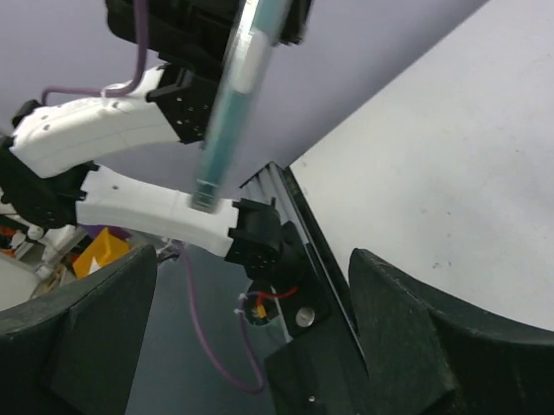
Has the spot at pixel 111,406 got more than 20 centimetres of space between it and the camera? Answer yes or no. no
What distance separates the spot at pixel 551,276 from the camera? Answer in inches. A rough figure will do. Close to 15 inches.
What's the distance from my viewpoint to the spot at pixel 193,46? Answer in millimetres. Around 305 millimetres.
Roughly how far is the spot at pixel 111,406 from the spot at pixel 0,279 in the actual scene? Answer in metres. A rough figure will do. Estimated: 3.04 metres.
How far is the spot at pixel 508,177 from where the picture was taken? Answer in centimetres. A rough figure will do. I'd estimate 47 centimetres.
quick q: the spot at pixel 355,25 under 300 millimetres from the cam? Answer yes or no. no
